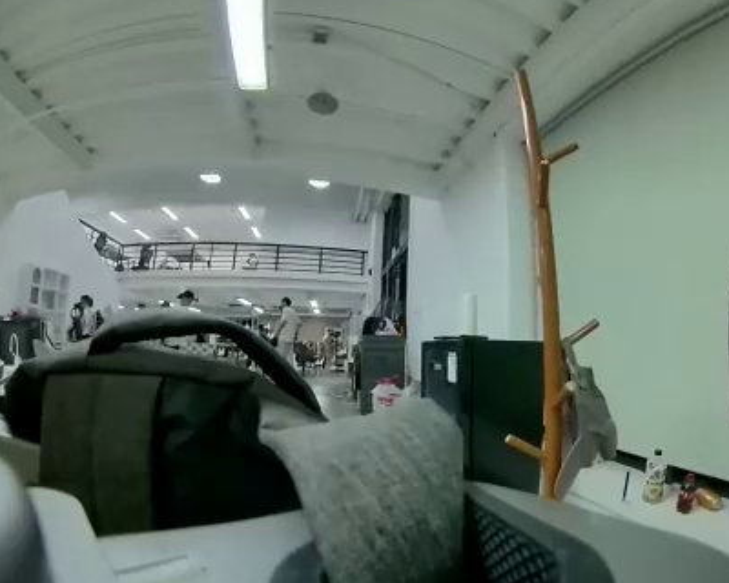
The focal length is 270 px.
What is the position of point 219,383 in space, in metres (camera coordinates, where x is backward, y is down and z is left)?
(-0.161, 0.051, 0.089)

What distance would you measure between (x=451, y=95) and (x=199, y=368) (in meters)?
2.44

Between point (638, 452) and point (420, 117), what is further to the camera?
point (420, 117)

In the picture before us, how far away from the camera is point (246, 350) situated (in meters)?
0.18

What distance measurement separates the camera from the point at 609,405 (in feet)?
2.93

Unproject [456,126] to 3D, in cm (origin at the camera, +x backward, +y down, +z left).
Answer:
(-220.1, -146.1, -69.8)

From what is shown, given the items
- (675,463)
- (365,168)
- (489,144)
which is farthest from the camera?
(365,168)

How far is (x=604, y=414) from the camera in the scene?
0.32 meters

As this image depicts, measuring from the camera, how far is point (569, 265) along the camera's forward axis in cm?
129.6

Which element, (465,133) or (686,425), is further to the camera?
(465,133)

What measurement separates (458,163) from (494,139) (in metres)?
0.51

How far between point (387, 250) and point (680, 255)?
5253mm

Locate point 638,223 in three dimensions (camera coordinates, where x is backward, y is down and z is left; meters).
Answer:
(-0.877, -0.400, -1.215)

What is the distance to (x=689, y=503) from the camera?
0.32 m

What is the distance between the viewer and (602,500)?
2.072ft

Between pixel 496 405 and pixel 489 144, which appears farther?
pixel 489 144

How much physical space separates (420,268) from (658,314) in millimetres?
2641

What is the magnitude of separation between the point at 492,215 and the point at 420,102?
1098mm

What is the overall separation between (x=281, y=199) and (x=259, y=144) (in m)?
3.48

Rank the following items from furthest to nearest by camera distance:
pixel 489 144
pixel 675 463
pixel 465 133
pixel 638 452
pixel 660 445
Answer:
pixel 465 133 → pixel 489 144 → pixel 638 452 → pixel 660 445 → pixel 675 463

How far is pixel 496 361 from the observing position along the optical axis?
2.760ft

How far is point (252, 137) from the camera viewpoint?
2.50 m

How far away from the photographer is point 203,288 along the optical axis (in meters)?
6.67
